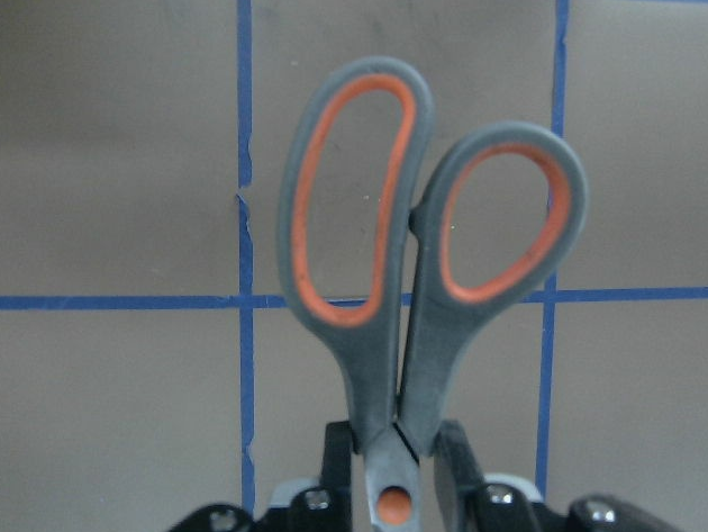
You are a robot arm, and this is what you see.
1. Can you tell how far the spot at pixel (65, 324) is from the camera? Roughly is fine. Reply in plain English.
Looks like 374 millimeters.
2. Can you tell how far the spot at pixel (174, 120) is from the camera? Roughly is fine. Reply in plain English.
Looks like 371 millimeters.
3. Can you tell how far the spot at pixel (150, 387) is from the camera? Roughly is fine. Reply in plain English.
Looks like 386 millimeters.
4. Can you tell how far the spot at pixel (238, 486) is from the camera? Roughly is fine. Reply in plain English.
Looks like 401 millimeters.
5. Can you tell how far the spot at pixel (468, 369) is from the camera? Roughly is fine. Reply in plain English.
Looks like 417 millimeters.
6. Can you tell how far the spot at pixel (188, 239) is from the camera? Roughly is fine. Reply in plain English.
Looks like 380 millimeters.
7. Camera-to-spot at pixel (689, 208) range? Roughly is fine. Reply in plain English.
About 428 millimeters.
